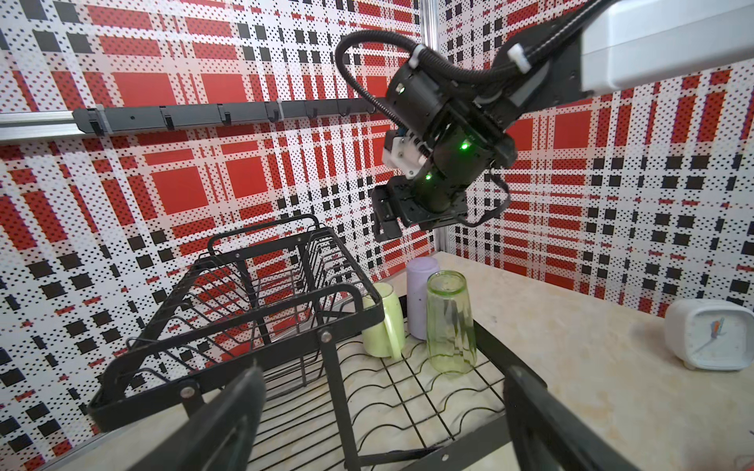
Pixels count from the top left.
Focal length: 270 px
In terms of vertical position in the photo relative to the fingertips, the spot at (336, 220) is further up.
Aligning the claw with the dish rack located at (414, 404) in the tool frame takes 5 centimeters to the right and 31 centimeters down.
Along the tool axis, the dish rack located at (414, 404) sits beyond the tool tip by 19 centimeters.
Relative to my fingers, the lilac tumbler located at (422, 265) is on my right.
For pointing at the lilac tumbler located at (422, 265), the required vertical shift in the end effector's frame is down.
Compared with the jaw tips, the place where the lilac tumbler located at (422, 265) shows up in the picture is higher.
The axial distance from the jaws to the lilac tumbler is 34 centimeters.
